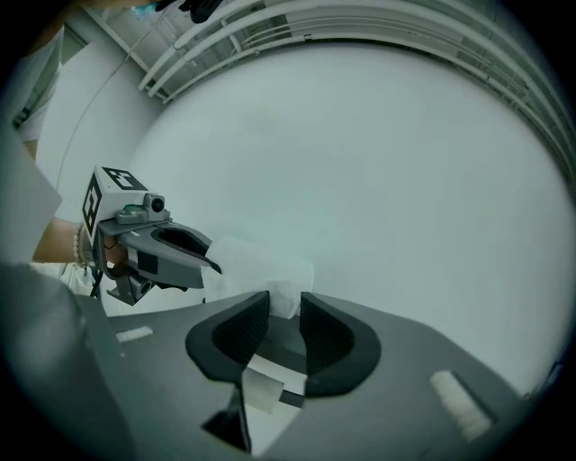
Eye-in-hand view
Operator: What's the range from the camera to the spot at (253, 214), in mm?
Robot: Approx. 199 millimeters.
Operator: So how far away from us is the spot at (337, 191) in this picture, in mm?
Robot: Approx. 174 millimeters.
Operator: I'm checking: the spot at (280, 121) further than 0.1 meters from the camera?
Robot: Yep.
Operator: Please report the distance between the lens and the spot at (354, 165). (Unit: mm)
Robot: Approx. 176 millimeters.
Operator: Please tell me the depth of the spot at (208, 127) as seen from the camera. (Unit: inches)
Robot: Approx. 12.0 inches.
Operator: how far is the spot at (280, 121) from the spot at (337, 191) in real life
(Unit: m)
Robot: Approx. 0.205 meters.
